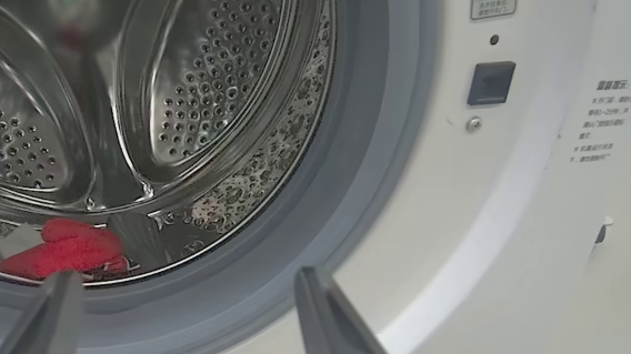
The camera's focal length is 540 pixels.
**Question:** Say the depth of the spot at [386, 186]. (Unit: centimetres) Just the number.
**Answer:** 30.5

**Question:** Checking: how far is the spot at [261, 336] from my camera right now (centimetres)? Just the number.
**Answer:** 29.8

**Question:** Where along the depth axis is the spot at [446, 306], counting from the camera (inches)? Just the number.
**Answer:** 13.0

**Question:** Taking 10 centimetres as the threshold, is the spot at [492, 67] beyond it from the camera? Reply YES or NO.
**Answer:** YES.

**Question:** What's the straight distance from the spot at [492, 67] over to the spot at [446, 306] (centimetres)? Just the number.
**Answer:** 13.5

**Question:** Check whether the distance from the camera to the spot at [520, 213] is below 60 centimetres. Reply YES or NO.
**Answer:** YES.

